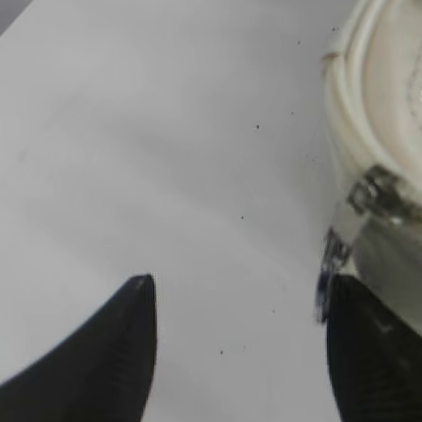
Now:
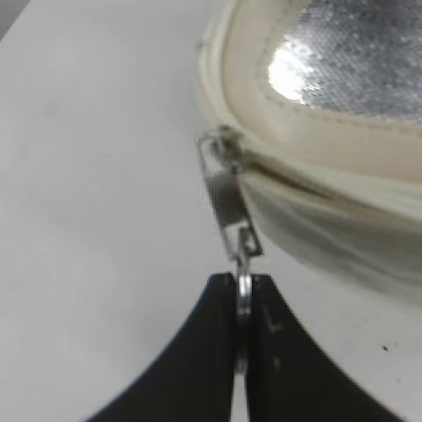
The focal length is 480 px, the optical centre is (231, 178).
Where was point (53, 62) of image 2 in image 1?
[68, 55]
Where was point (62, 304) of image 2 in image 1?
[65, 325]
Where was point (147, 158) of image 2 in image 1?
[171, 170]
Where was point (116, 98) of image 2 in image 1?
[138, 101]
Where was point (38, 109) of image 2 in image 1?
[49, 104]
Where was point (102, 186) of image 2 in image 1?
[118, 196]
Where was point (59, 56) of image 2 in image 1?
[76, 49]
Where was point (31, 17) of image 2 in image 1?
[46, 3]
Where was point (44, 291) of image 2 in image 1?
[44, 309]
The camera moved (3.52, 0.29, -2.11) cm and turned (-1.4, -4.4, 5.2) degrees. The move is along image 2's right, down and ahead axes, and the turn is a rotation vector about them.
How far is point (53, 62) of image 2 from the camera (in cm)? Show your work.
Same point in image 1: (68, 55)
Lens distortion: small
With the camera's turn undone = (68, 55) rotated by (1.4, 4.4, -5.2) degrees = (97, 59)
Disparity in x = 97 - 53 = 44 px
Pixels from centre = 97 - 231 = -134 px
Depth = (focal length * move right - pixels from centre * move ahead) / disparity = (480 * 3.52 - (-134) * (-2.11)) / 44 = (1689.6 - 282.74) / 44 = 1406.86 / 44 = 32.0 cm
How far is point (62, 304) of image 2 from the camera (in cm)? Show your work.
Same point in image 1: (65, 325)
Lens distortion: small
With the camera's turn undone = (65, 325) rotated by (1.4, 4.4, -5.2) degrees = (119, 322)
Disparity in x = 119 - 62 = 57 px
Pixels from centre = 119 - 231 = -112 px
Depth = (focal length * move right - pixels from centre * move ahead) / disparity = (480 * 3.52 - (-112) * (-2.11)) / 57 = (1689.6 - 236.32) / 57 = 1453.28 / 57 = 25.5 cm
